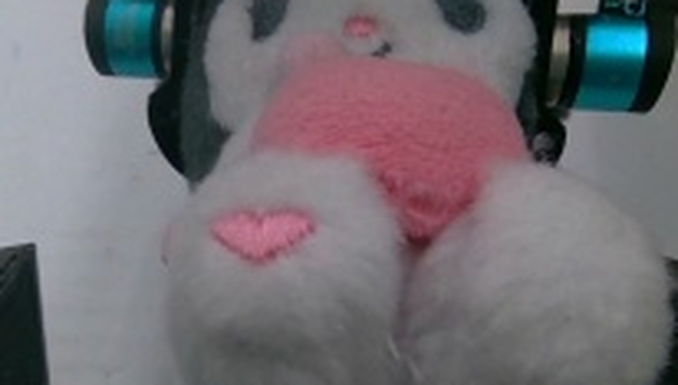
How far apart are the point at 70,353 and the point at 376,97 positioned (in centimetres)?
20.6

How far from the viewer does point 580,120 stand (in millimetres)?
312

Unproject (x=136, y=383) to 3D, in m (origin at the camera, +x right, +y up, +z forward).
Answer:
(-0.068, -0.064, 0.228)

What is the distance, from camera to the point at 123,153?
0.289 meters

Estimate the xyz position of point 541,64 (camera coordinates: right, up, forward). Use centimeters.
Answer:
(2.5, 1.6, 9.7)

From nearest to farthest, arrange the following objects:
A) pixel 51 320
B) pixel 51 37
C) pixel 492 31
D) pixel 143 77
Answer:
pixel 492 31, pixel 143 77, pixel 51 320, pixel 51 37

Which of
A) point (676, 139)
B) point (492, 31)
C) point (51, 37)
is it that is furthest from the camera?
point (51, 37)

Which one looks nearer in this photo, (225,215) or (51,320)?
(225,215)

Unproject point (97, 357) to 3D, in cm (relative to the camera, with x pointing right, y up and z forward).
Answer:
(-8.3, -5.6, 23.3)

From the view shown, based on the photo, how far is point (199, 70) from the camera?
9.4 cm

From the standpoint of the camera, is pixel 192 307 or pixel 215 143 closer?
pixel 192 307

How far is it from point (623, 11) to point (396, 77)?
49 millimetres

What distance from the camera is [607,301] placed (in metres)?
0.051

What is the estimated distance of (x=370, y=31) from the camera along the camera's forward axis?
8.4 cm

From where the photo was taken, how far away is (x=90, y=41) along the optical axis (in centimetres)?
10.9

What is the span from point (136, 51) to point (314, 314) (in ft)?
0.237

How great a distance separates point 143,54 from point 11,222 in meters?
0.189

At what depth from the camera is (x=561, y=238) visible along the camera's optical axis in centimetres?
5.2

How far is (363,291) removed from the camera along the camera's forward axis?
5.1 cm

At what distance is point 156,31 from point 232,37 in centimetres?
2.3

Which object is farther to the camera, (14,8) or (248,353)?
(14,8)

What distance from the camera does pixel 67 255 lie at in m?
0.258

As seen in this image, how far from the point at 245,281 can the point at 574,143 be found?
27.4 cm
